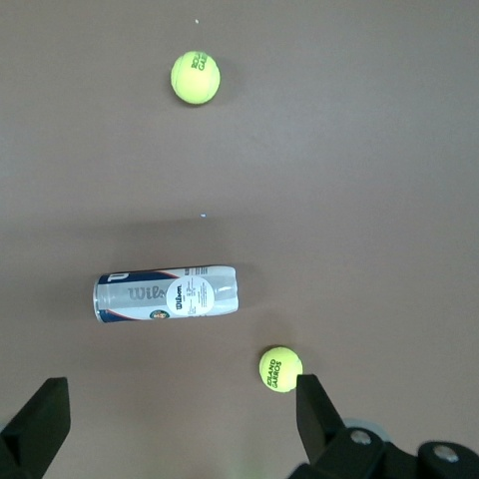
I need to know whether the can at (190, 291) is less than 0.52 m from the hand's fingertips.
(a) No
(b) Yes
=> b
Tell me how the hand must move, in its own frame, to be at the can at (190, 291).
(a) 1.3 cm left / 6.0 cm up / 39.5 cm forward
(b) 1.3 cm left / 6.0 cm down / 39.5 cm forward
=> b
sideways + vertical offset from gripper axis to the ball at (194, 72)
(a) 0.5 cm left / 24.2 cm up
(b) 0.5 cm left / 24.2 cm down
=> a
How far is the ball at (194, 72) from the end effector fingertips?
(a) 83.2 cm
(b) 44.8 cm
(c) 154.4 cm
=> b
